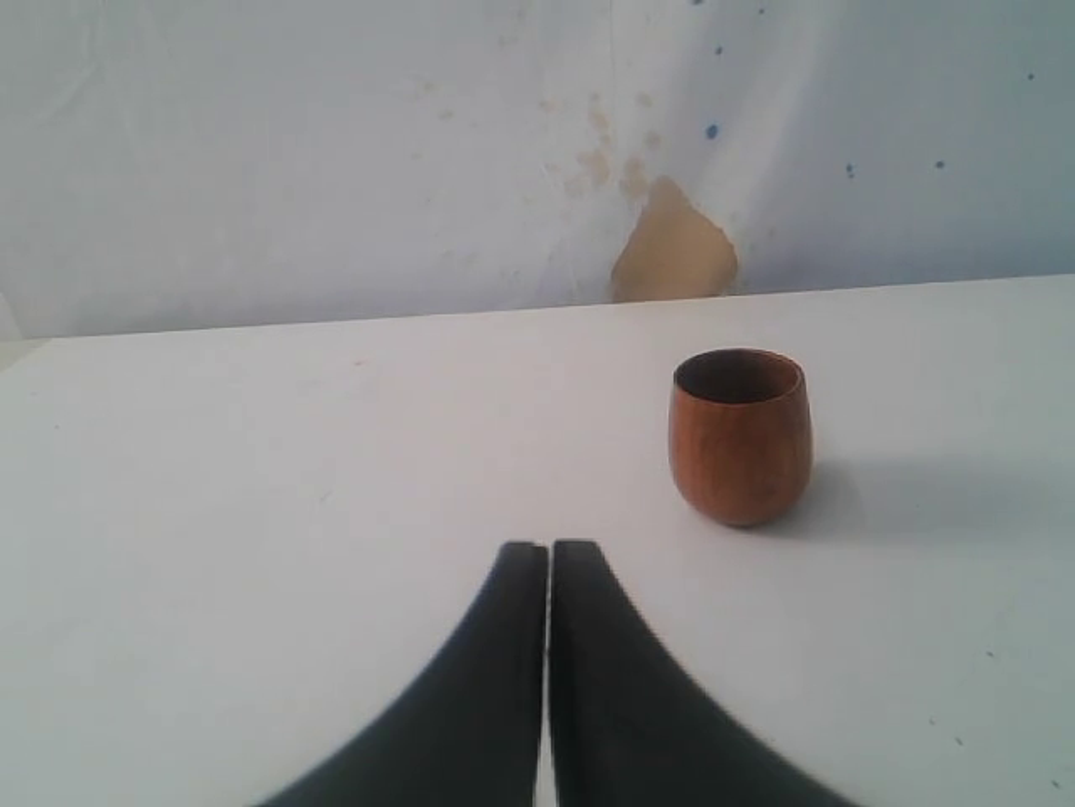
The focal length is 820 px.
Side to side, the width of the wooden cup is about 7.0cm.
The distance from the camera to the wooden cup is 40.0cm.
